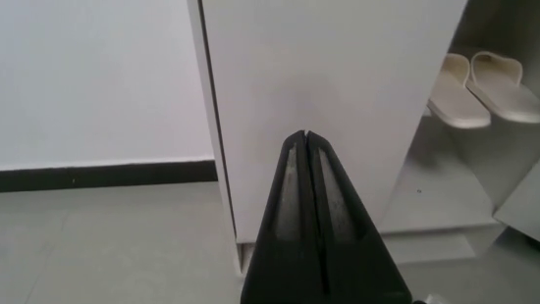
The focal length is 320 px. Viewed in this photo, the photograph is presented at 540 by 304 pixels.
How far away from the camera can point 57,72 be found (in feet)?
2.10

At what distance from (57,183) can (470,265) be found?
100.5 cm

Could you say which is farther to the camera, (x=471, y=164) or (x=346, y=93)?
(x=471, y=164)

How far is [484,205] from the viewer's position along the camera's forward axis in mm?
625

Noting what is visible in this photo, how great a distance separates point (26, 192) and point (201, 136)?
1.613ft

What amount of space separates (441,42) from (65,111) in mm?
719

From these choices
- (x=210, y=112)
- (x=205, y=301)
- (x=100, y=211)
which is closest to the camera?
(x=210, y=112)

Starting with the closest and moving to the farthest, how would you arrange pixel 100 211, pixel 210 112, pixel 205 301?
pixel 210 112, pixel 205 301, pixel 100 211

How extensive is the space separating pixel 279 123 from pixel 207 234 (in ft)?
1.52

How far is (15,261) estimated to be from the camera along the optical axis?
28.17 inches

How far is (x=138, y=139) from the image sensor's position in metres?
0.76

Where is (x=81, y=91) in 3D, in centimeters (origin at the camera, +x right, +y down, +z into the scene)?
(-38.6, -12.4, 67.1)

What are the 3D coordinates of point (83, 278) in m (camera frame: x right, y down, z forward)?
(-0.391, 0.266, 0.684)

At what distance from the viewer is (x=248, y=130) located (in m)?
0.38

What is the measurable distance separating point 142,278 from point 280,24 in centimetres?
60.9

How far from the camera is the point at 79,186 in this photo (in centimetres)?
83.5

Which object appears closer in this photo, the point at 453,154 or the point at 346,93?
the point at 346,93

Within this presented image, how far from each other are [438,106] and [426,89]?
0.401 ft

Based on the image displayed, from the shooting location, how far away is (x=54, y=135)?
743 mm

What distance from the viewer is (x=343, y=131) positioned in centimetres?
39.6

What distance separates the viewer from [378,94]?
0.36 meters

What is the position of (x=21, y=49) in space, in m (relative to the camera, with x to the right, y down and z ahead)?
(-0.458, -0.189, 0.608)

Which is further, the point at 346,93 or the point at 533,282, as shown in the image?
the point at 533,282
